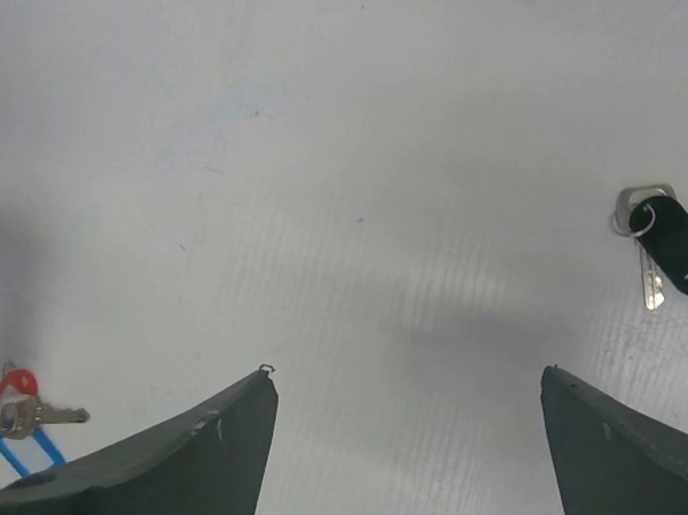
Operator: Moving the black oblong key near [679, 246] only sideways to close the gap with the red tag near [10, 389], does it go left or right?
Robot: left
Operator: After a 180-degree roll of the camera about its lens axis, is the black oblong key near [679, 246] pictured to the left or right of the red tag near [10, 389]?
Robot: left
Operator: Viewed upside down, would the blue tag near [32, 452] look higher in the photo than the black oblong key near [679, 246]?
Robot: yes
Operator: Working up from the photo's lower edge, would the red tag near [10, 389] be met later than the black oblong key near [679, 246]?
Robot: no
